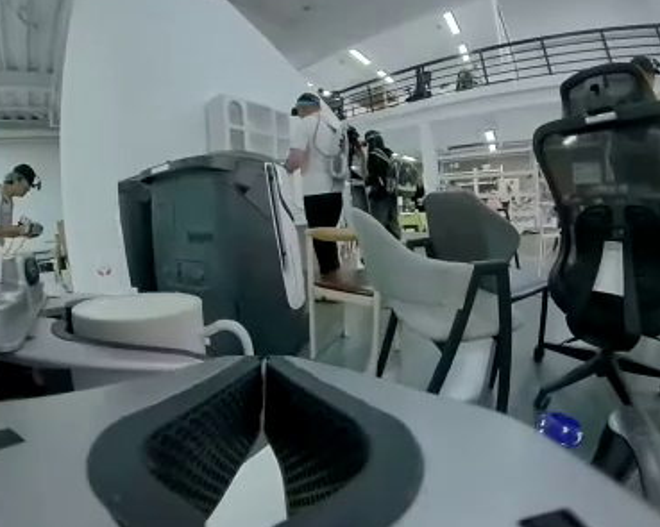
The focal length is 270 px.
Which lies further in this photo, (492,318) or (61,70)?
(61,70)

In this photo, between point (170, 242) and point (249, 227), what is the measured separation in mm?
358

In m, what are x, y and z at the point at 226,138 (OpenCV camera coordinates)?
(-0.876, -1.097, 2.079)

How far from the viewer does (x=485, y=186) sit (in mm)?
4994

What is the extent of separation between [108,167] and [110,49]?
639 mm

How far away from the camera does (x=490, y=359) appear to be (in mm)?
1333

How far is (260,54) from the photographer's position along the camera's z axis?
2.562 m

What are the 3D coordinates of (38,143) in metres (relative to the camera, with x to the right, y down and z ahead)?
(-4.068, -1.639, 2.196)

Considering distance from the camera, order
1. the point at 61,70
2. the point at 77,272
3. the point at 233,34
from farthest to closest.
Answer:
the point at 233,34
the point at 61,70
the point at 77,272

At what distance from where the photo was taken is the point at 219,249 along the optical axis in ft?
3.201

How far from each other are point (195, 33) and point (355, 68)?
5.387 metres

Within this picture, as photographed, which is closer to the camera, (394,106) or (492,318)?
(492,318)

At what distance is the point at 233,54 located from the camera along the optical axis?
224.4 centimetres

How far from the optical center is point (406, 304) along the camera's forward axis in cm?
85.9

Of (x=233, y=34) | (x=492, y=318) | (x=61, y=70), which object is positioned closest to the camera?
(x=492, y=318)

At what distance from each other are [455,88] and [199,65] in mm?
4757

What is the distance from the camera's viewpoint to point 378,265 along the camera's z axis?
81.3 centimetres

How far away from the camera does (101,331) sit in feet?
0.348

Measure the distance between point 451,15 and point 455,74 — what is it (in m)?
1.340

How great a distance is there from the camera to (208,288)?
39.50 inches

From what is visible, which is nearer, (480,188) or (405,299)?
(405,299)

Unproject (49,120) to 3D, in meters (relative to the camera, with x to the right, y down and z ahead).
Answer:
(-3.796, -1.935, 2.132)

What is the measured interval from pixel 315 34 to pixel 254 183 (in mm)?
6454
